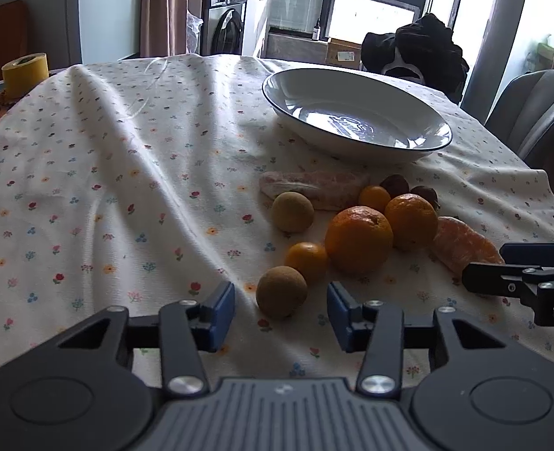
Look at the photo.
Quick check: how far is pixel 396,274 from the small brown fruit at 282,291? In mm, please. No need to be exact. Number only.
85
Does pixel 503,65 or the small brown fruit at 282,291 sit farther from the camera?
pixel 503,65
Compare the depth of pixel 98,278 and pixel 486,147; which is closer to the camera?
pixel 98,278
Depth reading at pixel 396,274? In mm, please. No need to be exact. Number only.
201
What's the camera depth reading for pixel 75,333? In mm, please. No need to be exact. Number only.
75
